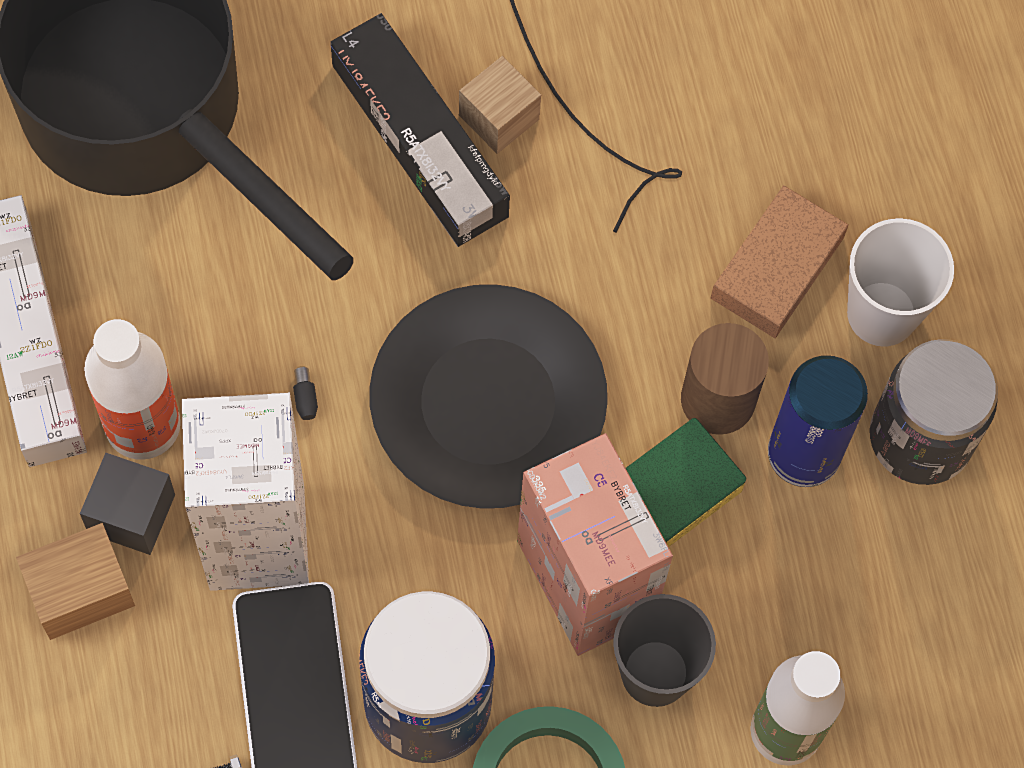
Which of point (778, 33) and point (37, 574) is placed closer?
point (37, 574)

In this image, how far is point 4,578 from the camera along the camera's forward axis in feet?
6.19

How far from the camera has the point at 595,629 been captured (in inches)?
71.96

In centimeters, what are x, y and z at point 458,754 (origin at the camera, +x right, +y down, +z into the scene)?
(-3.7, 25.4, 184.4)

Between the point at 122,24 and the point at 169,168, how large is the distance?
5.57 inches

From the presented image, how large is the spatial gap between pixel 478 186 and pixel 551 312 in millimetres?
106

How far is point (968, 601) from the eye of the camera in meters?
1.90

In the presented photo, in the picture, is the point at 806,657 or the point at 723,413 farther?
the point at 723,413

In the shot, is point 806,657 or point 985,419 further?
point 985,419

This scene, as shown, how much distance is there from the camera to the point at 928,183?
6.592ft

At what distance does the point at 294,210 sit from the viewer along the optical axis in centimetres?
186.4

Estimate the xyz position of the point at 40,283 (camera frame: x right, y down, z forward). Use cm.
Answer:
(-33.6, -7.2, 192.2)

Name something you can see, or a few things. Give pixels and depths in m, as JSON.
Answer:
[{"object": "block", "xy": [499, 104], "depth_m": 1.975}, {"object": "can", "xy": [817, 420], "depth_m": 1.801}]

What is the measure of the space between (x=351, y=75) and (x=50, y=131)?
0.23 meters

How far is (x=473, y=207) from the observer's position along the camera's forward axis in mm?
1948

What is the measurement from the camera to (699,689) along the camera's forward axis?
6.143ft

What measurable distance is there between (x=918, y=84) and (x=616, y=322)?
30.3 cm

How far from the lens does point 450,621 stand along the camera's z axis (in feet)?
5.71
